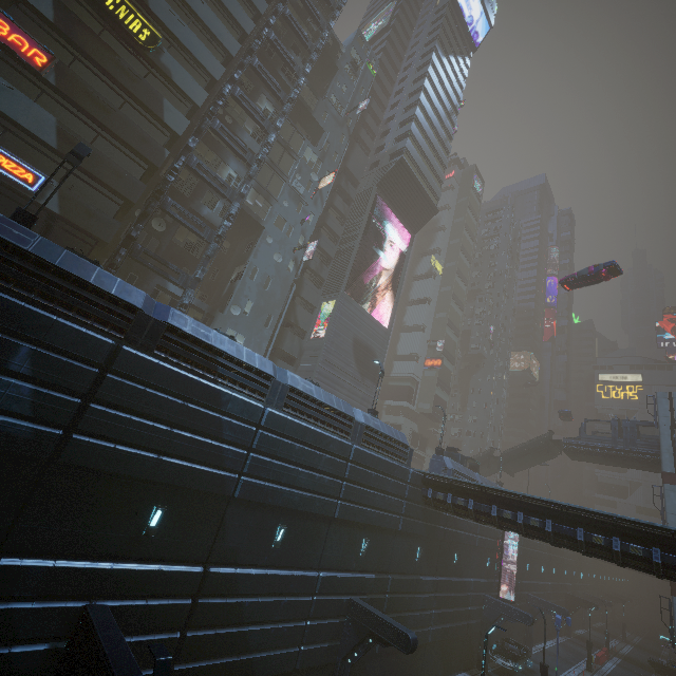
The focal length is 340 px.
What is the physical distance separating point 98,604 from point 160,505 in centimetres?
276

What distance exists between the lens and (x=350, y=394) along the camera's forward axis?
34438 millimetres

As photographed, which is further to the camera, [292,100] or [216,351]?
[292,100]

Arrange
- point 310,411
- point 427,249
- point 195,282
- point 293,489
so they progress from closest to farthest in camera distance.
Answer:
point 293,489 < point 310,411 < point 195,282 < point 427,249

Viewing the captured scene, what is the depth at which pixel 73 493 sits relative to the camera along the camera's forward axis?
9.71 meters

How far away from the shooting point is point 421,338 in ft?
203

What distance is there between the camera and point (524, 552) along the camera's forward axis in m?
35.9

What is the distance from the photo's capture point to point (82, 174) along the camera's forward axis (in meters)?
18.5

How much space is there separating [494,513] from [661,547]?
682 cm

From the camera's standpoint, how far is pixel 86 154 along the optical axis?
511 inches

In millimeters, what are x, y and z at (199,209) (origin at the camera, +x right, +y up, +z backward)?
(-10639, 9830, -25891)

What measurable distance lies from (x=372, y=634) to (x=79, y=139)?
2910 centimetres

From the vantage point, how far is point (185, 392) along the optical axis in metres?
11.9

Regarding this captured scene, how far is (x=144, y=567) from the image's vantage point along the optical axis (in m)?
10.7

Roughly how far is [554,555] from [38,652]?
54221mm

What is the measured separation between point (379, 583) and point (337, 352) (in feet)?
63.4

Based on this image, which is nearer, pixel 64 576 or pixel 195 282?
pixel 64 576

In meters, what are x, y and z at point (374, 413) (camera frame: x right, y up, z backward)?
(2.57, -5.32, -23.83)

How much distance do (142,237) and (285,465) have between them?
18560 mm

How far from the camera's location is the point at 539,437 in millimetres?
41438

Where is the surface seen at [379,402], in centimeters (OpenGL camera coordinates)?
(747, -1163, -6053)

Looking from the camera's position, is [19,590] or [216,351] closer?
[19,590]

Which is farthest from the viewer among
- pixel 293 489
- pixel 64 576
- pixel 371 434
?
pixel 371 434
